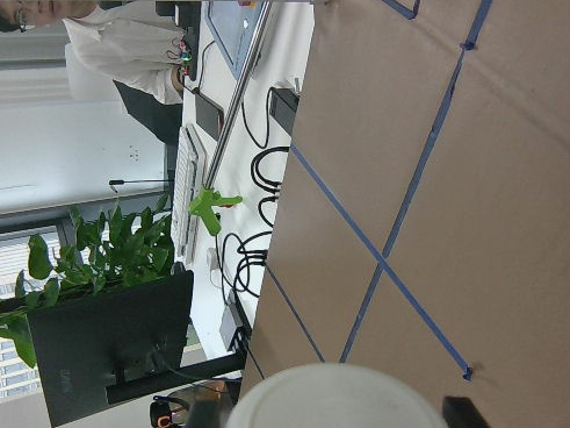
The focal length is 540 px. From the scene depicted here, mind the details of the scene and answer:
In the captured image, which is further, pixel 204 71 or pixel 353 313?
pixel 204 71

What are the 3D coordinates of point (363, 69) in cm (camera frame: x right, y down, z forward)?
(8.4, -15.4, 57.9)

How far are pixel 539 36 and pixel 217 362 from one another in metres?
1.011

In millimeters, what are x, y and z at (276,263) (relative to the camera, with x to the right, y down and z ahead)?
(-13, 80, 869)

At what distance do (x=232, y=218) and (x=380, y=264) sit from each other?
0.652 meters

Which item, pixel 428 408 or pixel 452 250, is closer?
pixel 428 408

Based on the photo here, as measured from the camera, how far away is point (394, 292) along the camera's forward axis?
1.950 feet

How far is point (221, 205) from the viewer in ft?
3.849

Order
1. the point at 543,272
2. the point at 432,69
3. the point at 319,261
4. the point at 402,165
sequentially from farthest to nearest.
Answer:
the point at 319,261 → the point at 402,165 → the point at 432,69 → the point at 543,272

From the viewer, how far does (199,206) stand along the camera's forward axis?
1.102 meters

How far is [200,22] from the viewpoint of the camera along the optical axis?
120.8 centimetres

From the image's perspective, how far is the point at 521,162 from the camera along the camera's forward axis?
16.46 inches

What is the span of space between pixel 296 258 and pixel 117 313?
1.430 feet

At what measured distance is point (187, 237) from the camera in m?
1.532

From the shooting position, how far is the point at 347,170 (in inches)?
25.16

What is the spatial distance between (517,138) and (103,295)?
808 millimetres

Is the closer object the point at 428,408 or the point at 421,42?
the point at 428,408

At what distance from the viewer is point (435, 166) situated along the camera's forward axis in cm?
50.4

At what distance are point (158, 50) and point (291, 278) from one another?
99.6 cm

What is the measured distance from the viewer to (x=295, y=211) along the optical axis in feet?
2.553

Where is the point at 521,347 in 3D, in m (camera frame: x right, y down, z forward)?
(0.198, 0.111, 0.446)

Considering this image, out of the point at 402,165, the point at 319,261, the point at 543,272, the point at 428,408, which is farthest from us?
the point at 319,261

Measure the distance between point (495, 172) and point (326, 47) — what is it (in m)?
0.277
